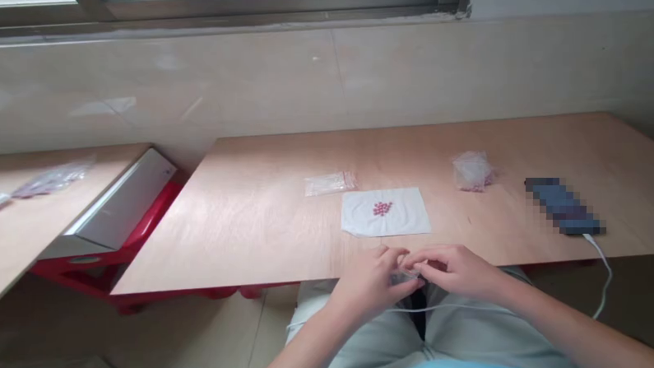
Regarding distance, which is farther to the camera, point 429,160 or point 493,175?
point 429,160

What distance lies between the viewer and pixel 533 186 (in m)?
0.528

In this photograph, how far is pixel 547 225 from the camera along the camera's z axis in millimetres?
471

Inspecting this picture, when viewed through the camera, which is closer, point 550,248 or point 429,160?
point 550,248

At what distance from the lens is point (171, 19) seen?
566 mm

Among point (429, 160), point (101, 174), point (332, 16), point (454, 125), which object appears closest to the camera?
point (332, 16)

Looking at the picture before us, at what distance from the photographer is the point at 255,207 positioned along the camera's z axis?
651mm

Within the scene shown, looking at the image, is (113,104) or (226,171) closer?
(226,171)

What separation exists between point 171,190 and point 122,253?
24.0 cm

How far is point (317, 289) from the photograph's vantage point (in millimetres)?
553

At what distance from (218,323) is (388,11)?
140.3 centimetres

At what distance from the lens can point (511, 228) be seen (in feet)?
1.585

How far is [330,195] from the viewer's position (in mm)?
632

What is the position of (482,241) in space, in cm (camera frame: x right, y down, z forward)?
(28.5, 14.0, 47.8)

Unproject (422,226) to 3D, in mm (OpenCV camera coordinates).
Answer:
(193, 111, 535)

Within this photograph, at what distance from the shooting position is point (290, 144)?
79.5 cm

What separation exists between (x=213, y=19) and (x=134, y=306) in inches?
51.70

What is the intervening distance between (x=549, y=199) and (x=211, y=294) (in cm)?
119.2

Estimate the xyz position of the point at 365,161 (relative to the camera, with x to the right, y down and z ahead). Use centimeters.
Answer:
(10.2, -7.9, 68.6)

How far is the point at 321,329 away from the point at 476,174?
46.2 centimetres

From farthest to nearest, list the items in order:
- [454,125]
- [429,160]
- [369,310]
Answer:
[454,125]
[429,160]
[369,310]

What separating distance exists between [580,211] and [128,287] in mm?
841

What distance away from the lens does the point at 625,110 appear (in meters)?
0.623
